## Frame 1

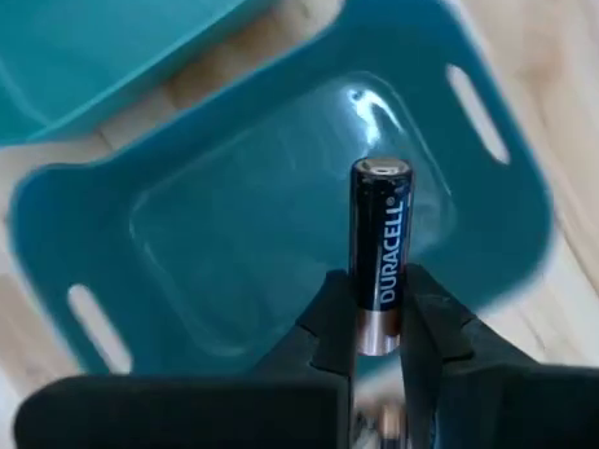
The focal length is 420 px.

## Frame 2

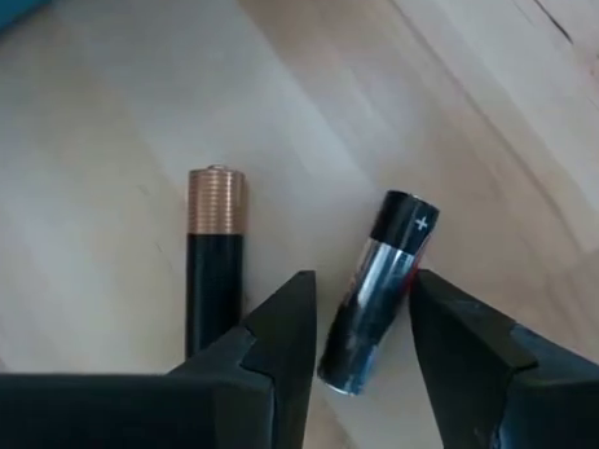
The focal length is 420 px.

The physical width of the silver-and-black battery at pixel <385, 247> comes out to 13 mm.
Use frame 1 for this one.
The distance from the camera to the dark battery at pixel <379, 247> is 89 mm.
